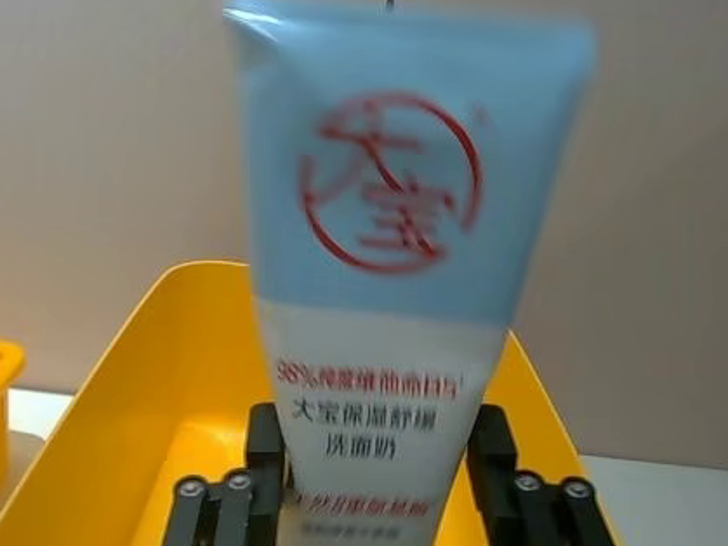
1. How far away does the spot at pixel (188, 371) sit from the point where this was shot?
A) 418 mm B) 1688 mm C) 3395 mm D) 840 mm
A) 418 mm
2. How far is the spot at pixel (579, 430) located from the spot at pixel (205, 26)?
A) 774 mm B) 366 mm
B) 366 mm
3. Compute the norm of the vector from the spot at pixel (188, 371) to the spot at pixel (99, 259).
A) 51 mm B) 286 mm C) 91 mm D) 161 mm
C) 91 mm
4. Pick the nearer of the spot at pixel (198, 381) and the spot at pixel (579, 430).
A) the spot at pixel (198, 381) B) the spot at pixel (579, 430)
A) the spot at pixel (198, 381)
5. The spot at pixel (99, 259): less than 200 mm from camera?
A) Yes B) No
B) No
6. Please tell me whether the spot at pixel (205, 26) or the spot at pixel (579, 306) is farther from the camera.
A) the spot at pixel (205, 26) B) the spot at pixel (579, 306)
B) the spot at pixel (579, 306)
